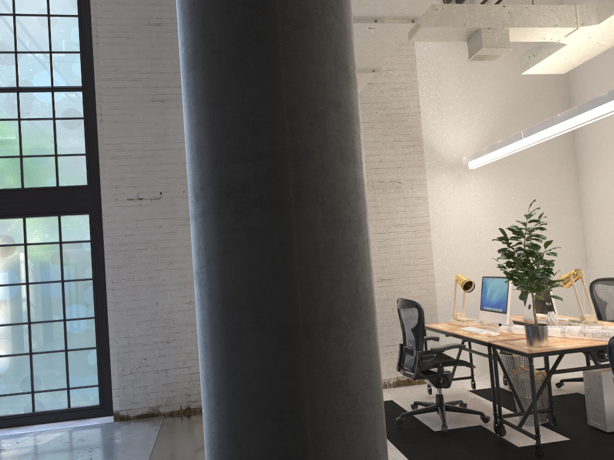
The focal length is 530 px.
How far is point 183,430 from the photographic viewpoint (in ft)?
16.3

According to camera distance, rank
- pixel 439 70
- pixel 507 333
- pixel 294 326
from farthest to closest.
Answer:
pixel 439 70 → pixel 507 333 → pixel 294 326

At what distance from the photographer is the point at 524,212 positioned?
6.40 metres

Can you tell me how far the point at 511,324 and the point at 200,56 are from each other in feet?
13.7

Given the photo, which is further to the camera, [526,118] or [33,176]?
[526,118]

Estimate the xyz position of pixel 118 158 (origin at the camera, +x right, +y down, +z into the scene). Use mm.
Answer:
(-2001, -848, 5643)

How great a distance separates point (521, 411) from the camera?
4.24 m

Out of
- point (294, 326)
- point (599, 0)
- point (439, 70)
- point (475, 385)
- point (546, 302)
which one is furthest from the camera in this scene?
point (439, 70)

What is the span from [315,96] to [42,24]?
5.76 meters

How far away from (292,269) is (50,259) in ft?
17.1

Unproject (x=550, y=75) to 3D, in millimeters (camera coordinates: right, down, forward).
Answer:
(3006, -2018, 6573)

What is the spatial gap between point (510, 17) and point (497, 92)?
264 centimetres

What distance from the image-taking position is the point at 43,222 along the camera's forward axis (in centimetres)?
578

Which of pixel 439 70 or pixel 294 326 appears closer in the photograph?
pixel 294 326

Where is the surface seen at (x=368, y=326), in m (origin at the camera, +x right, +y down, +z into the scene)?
(0.17, 0.24, 1.44)

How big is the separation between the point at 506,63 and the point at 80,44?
498 centimetres

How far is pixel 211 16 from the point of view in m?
1.39

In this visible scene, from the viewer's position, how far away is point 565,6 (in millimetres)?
4016

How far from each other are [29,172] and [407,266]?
4.31 metres

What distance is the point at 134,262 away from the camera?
5.60 metres

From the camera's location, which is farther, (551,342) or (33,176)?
(33,176)

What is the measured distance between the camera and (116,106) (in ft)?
18.6

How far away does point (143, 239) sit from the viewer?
18.5 feet
